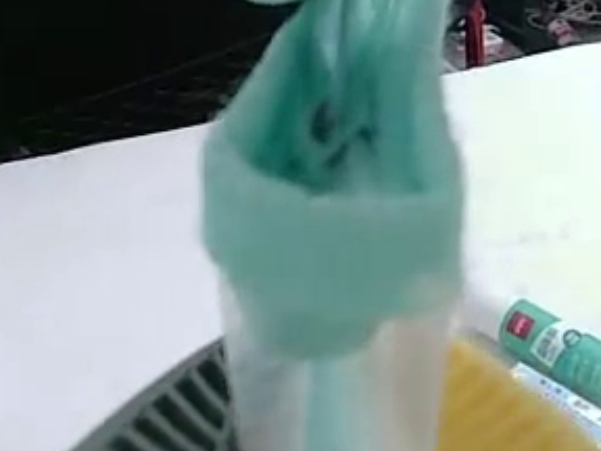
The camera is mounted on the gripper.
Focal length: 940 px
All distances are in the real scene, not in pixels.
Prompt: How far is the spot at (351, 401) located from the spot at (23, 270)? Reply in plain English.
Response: From the spot at (351, 401) to the spot at (23, 270) it is 0.344 m.

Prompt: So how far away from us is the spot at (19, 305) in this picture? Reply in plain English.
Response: The range from the camera to the spot at (19, 305) is 0.426 m.

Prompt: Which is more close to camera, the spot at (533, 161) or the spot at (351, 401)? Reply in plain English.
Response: Between the spot at (351, 401) and the spot at (533, 161), the nearer to the camera turns out to be the spot at (351, 401).

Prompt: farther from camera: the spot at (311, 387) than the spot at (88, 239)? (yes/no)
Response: No

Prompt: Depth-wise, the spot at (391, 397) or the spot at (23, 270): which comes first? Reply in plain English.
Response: Between the spot at (391, 397) and the spot at (23, 270), the one more in the foreground is the spot at (391, 397).

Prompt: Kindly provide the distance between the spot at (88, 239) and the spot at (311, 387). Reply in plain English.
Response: The distance of the spot at (88, 239) from the spot at (311, 387) is about 0.347 m.

